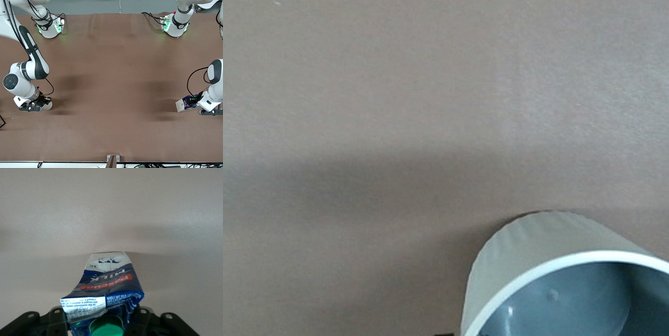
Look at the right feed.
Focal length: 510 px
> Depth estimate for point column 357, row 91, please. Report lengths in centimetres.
~23.1 cm
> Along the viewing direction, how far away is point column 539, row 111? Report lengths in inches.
~8.7 in
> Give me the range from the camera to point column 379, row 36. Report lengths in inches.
~9.0 in
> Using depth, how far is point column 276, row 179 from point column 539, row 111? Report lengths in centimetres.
~12.3 cm
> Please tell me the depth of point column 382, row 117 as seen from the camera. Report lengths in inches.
~9.1 in
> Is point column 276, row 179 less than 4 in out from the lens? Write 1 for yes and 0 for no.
0
